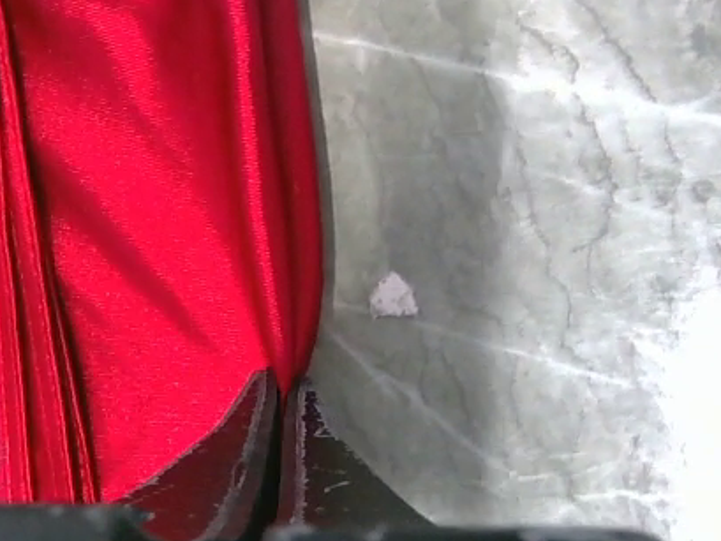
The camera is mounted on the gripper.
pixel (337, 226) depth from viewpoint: 15 centimeters
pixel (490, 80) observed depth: 14 centimeters
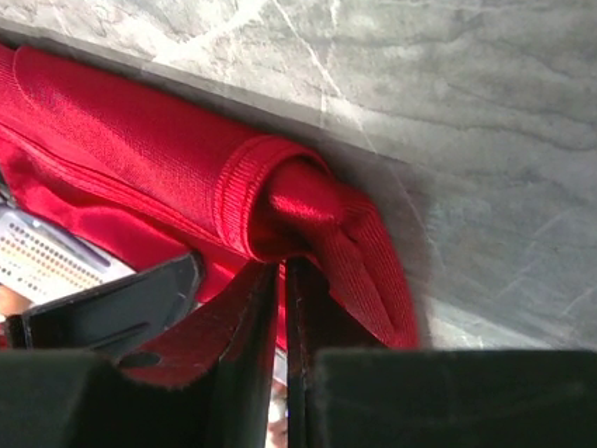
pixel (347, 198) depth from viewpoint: 10 centimeters
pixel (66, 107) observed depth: 12 centimeters
